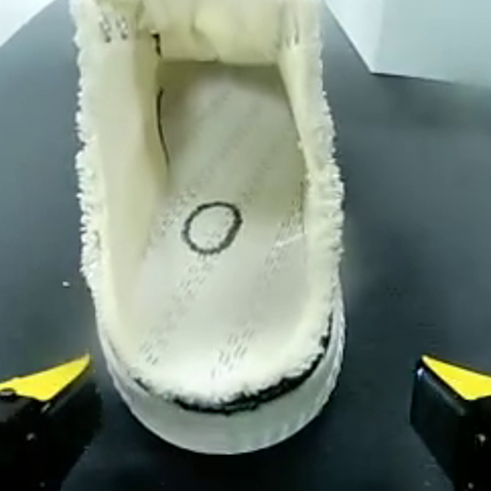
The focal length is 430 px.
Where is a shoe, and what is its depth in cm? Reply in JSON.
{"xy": [209, 189], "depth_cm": 19.1}
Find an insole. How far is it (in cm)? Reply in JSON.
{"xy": [224, 270], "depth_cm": 15.5}
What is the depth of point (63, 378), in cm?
9.2
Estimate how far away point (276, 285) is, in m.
0.151
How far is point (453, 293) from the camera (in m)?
0.166
